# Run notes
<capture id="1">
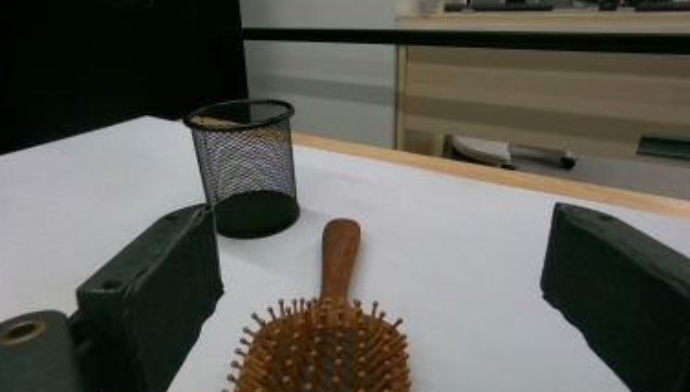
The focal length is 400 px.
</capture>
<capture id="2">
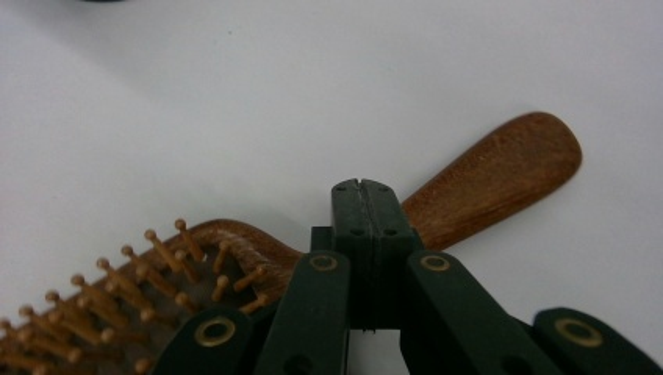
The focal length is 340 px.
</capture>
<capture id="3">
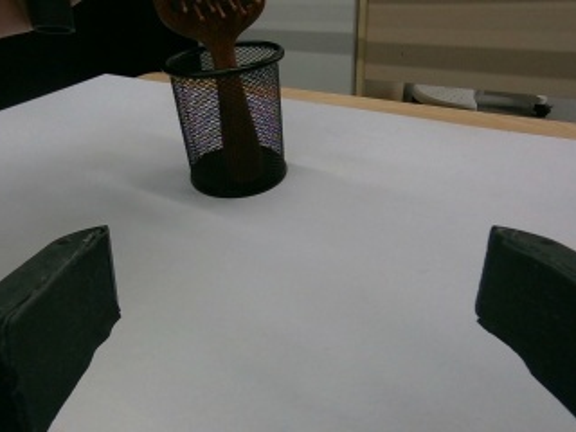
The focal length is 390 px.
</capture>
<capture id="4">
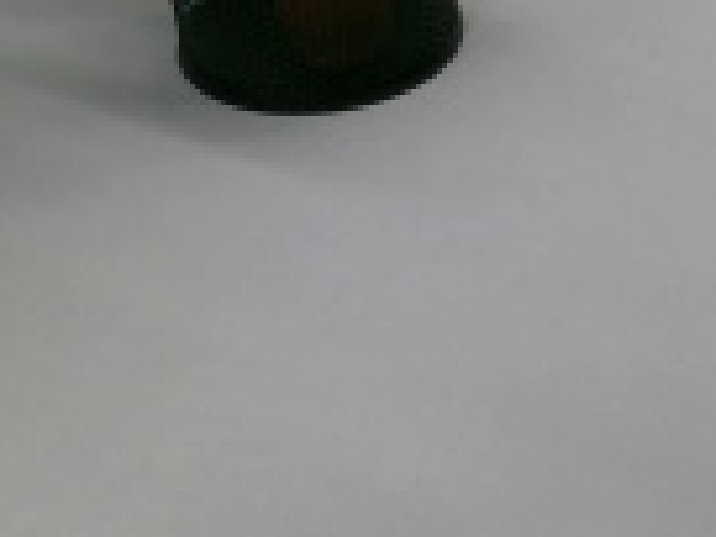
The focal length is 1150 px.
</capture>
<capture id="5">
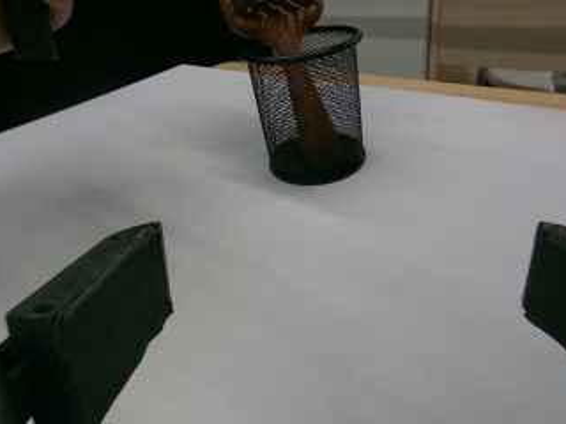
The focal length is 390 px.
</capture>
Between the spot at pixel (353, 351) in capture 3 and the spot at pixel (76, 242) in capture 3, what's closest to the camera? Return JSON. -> {"result": "spot at pixel (76, 242) in capture 3"}
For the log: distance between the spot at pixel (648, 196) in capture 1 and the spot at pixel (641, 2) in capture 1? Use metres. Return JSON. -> {"result_m": 1.3}
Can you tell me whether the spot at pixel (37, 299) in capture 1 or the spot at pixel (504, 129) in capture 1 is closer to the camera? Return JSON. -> {"result": "spot at pixel (37, 299) in capture 1"}
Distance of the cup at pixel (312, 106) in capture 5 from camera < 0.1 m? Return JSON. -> {"result": false}
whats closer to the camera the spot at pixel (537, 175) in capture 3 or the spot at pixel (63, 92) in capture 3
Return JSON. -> {"result": "spot at pixel (537, 175) in capture 3"}
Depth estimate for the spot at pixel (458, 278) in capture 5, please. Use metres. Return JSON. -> {"result_m": 0.2}
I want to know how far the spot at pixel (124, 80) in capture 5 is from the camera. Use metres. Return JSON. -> {"result_m": 1.1}
